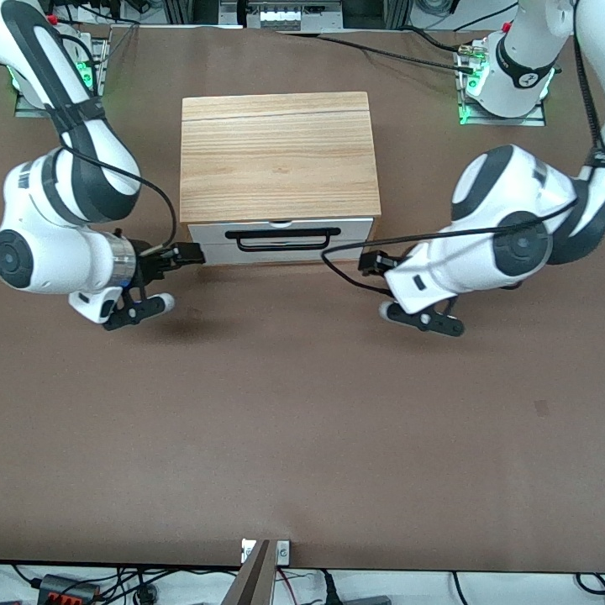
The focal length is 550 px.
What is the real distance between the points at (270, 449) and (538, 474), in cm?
49.3
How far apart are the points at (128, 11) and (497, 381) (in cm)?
210.9
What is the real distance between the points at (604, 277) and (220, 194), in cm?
80.9
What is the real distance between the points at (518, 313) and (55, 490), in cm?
95.5
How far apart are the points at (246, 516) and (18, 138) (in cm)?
96.5
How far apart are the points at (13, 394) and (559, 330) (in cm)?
108.2
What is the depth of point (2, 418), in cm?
104.5
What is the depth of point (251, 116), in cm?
100.6
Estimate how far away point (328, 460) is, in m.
1.020
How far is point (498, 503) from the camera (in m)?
0.990
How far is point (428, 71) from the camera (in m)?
1.304
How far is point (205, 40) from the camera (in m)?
1.322
